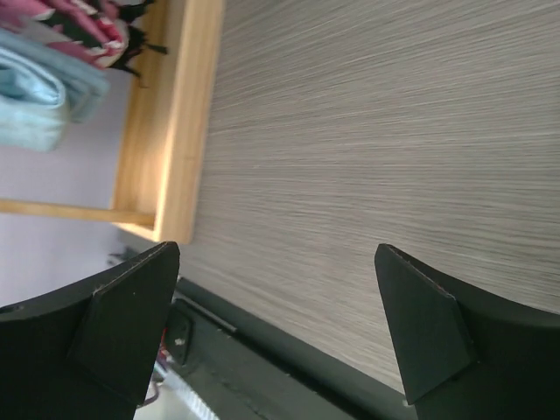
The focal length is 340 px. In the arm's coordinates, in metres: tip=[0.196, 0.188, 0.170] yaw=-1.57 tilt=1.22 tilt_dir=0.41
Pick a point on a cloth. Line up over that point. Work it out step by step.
Cloth: pixel (33, 104)
Spot straight below the gripper: (433, 258)
Gap right in the picture: about -0.319 m
Gap up in the picture: about 0.163 m
Picture right, in the arm's axes = (cos(yaw), sin(yaw)) = (cos(-1.57), sin(-1.57)) = (0.001, -1.000)
Picture up, in the arm's axes = (-sin(yaw), cos(yaw)) = (1.000, 0.001)
Move = gap right * picture right + gap up * picture up = -0.319 * (0.001, -1.000) + 0.163 * (1.000, 0.001) = (0.163, 0.319) m
New position = tip + move = (0.196, 0.188) + (0.163, 0.319) = (0.359, 0.507) m
Length of the move = sqrt(0.163^2 + 0.319^2) = 0.358 m
Lined up before moving (within 0.02 m)? 0.358 >= 0.02, so no
